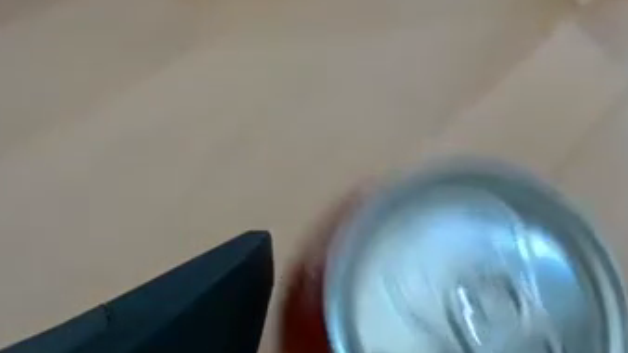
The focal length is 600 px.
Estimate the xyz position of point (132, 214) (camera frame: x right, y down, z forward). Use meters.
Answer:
(-0.060, 0.013, 0.219)

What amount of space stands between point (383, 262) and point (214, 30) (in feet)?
0.590

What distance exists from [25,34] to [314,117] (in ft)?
0.362

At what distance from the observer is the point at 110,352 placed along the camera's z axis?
0.069 metres

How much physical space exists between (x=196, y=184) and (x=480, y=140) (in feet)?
0.389

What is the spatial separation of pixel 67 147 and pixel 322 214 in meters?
0.091

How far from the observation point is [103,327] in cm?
7.5

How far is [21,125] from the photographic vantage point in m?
0.227

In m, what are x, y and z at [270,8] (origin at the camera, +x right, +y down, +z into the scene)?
(-0.018, -0.073, 0.266)

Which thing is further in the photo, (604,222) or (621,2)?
(621,2)

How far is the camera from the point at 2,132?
0.738 feet

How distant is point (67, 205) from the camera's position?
0.714 ft

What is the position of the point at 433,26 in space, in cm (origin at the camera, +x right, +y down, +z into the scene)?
(5.7, -7.1, 27.8)

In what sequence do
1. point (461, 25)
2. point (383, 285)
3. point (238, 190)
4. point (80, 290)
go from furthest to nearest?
point (461, 25), point (238, 190), point (80, 290), point (383, 285)

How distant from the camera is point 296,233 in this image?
225mm

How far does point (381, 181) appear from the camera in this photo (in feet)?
0.784

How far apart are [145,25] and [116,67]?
0.023 metres

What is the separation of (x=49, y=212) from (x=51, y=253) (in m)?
0.014

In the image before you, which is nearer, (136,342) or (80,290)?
(136,342)

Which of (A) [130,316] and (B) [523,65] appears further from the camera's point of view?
(B) [523,65]

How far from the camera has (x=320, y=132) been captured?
24.4 centimetres

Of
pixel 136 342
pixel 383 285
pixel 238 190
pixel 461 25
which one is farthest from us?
pixel 461 25

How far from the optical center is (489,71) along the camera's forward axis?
27.2cm
